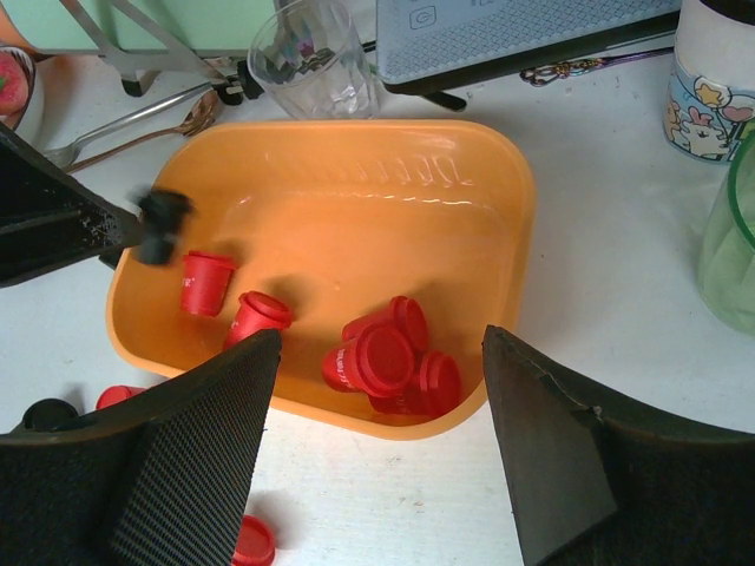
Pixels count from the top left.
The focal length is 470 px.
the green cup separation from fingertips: 15.0 cm.
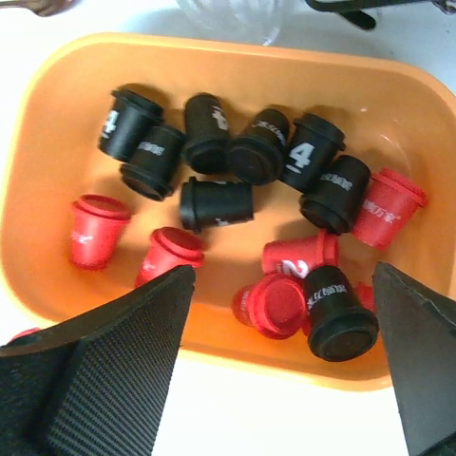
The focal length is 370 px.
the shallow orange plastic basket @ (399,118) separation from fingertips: 13.3 cm.
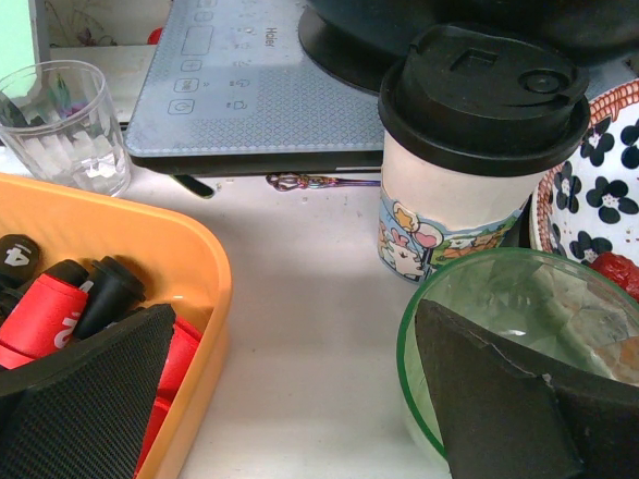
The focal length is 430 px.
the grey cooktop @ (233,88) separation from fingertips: 21.2 cm.
